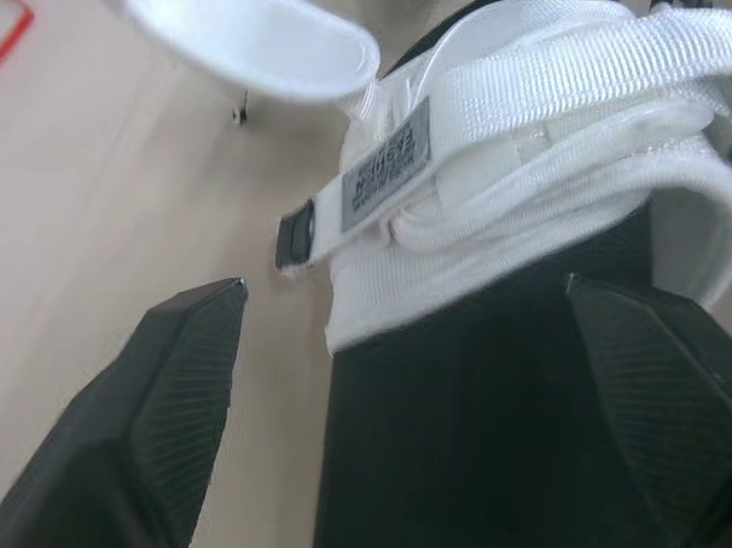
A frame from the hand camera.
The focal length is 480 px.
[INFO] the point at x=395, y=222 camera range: 10.7 centimetres
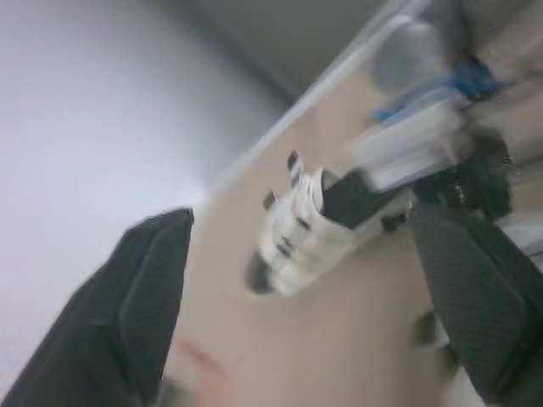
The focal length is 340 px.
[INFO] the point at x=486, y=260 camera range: 6.7 centimetres
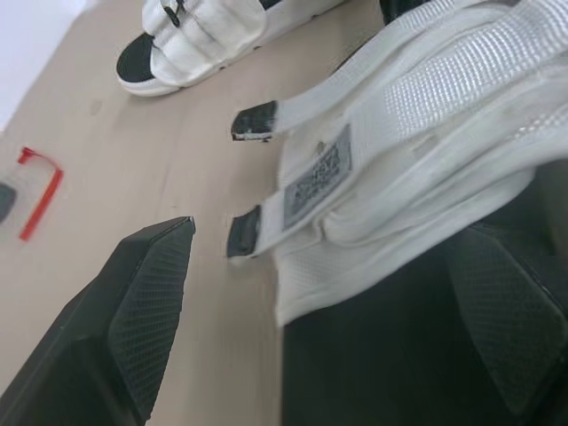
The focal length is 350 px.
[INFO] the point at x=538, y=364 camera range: 6.1 centimetres
